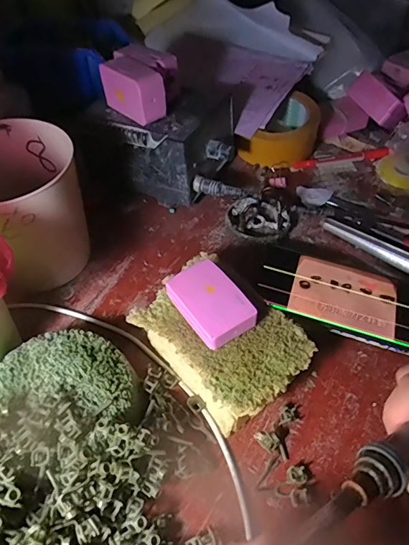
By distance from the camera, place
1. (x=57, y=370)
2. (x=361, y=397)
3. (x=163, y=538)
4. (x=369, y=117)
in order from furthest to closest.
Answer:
(x=369, y=117) → (x=361, y=397) → (x=57, y=370) → (x=163, y=538)

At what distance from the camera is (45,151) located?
0.389m

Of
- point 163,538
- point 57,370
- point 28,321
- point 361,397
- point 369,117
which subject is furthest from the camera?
point 369,117

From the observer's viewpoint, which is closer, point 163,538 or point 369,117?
point 163,538

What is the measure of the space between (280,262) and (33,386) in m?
0.235

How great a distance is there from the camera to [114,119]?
438 mm

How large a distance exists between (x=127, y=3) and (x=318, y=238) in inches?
19.54

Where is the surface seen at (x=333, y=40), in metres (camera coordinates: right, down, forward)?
(0.180, -0.325, 0.574)

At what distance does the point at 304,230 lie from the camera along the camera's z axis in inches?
17.64

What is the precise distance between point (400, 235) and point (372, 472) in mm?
318

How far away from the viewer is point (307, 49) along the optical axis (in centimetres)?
53.9

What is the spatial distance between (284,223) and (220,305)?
16.8 cm

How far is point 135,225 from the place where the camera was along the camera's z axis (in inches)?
17.75

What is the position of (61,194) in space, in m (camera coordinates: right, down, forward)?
(-0.116, -0.063, 0.331)

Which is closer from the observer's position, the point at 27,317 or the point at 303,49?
the point at 27,317

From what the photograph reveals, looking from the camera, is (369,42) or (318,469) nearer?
(318,469)

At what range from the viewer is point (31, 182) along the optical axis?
1.329 ft

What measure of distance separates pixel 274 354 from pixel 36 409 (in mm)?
169

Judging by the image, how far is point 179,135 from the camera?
1.317 feet

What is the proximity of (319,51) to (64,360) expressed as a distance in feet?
1.601

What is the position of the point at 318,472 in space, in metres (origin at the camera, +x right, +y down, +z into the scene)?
(0.082, 0.144, 0.294)

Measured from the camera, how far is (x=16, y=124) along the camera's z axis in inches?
14.57

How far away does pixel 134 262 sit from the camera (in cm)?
41.8
